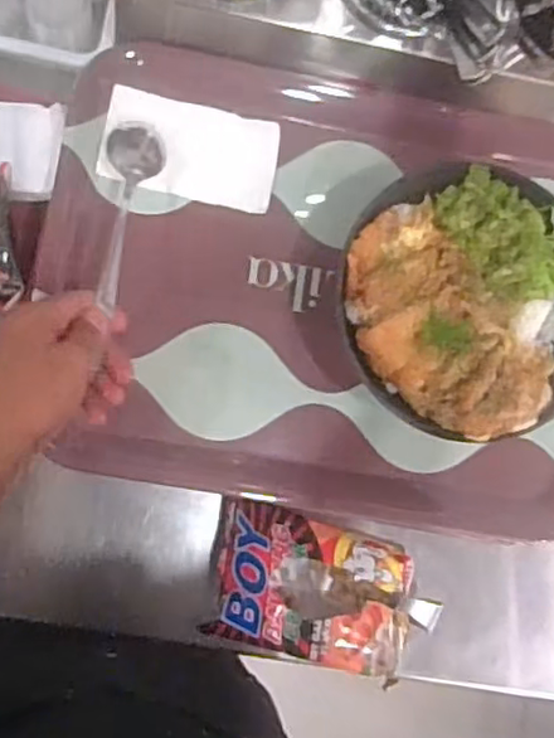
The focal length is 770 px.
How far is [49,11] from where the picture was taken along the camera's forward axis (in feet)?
1.88

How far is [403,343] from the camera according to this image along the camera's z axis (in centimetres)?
51.3

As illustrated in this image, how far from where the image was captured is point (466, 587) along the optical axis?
0.66 m

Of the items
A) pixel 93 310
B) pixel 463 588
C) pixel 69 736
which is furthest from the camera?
pixel 463 588

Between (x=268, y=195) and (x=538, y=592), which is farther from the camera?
(x=538, y=592)

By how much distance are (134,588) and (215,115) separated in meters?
0.37

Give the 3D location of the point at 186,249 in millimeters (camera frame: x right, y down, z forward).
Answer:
(-70, -90, 570)

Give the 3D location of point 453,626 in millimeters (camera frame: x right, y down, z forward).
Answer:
(143, 213, 662)

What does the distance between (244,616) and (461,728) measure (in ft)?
3.56

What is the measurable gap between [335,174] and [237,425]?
0.20 metres

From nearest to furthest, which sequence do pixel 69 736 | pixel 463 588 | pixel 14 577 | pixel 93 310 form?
pixel 93 310 → pixel 69 736 → pixel 14 577 → pixel 463 588

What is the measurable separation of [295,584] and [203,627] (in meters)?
0.08

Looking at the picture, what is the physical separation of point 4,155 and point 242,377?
0.27 m

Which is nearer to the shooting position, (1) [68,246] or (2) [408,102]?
(1) [68,246]

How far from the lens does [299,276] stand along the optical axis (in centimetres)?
57.9

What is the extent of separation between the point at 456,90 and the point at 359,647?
443 mm

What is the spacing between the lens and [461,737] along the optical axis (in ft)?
4.89

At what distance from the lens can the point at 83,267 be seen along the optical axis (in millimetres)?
554

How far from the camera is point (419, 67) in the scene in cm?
62.9

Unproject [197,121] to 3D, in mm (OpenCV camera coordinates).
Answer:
(-62, -187, 569)

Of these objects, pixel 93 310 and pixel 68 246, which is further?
pixel 68 246

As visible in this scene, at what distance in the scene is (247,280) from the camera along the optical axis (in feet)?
1.89

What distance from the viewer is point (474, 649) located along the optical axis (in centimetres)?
65.9
